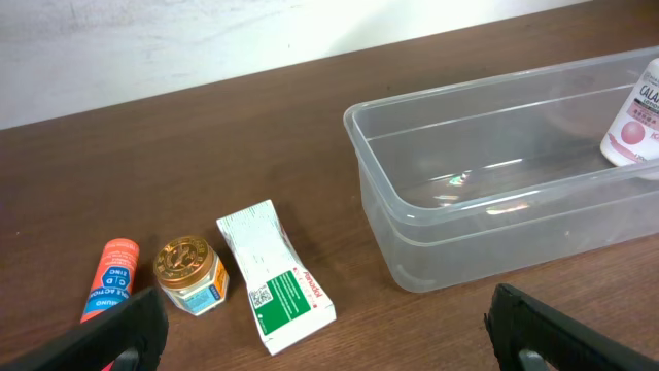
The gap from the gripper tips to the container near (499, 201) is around 13 centimeters.
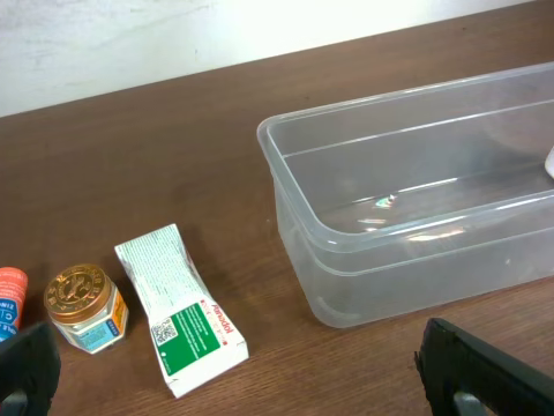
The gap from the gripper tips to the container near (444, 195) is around 31 centimeters.
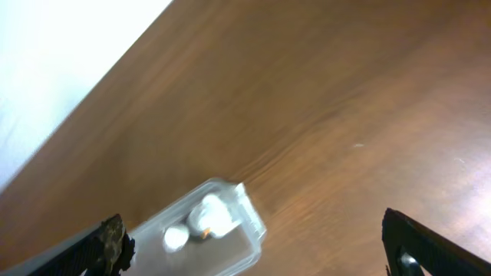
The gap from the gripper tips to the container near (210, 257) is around 41 centimeters.
